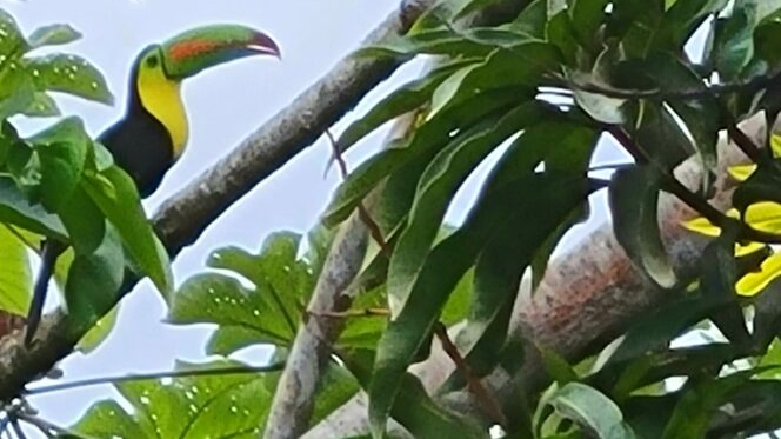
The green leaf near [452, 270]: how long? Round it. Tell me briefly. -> Probably 26 cm.
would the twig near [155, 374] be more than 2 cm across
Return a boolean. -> False
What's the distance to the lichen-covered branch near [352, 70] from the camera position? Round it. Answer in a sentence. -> Its depth is about 296 cm.
